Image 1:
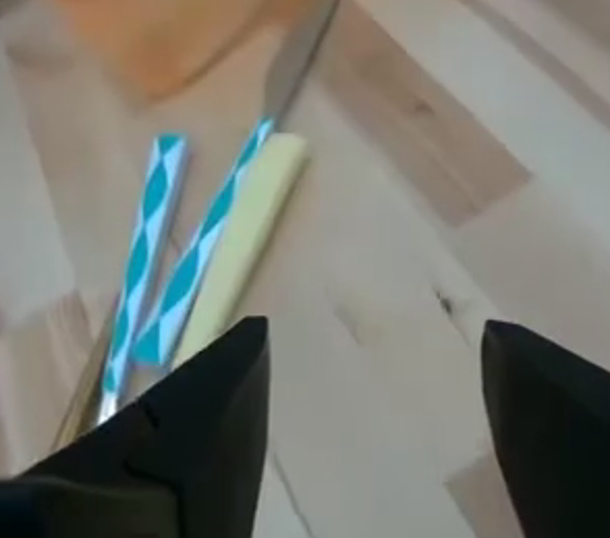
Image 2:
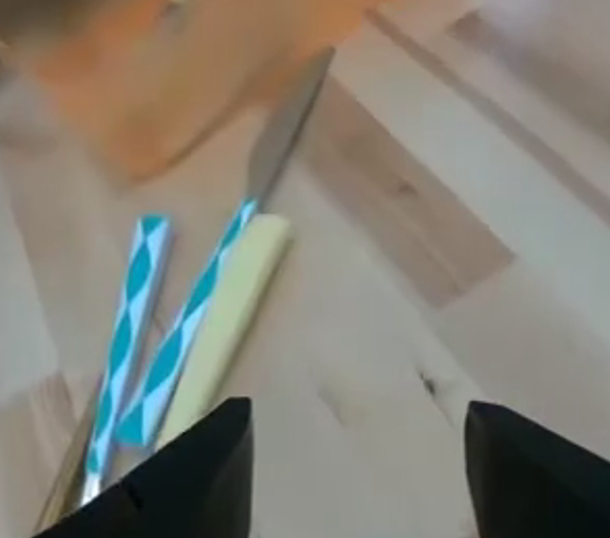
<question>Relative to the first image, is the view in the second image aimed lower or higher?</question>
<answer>Higher</answer>
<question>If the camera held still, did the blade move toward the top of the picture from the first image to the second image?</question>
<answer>No</answer>
